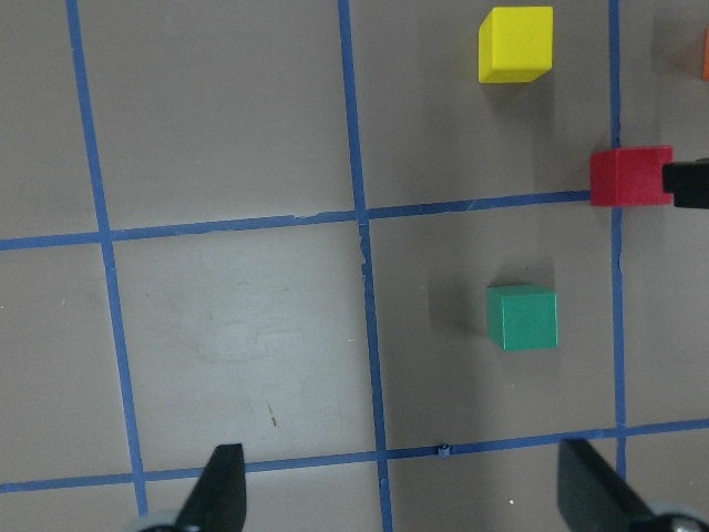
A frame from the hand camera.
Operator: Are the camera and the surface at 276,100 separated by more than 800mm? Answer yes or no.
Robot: no
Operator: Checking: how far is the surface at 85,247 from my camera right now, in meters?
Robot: Close to 0.478m.
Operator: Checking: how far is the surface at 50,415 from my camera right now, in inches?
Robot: It's roughly 19.6in from the lens.
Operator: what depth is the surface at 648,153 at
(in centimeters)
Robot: Approximately 42.9cm.
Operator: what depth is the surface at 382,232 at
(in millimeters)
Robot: Looks like 482mm.
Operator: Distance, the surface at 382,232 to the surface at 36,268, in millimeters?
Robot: Looks like 327mm.
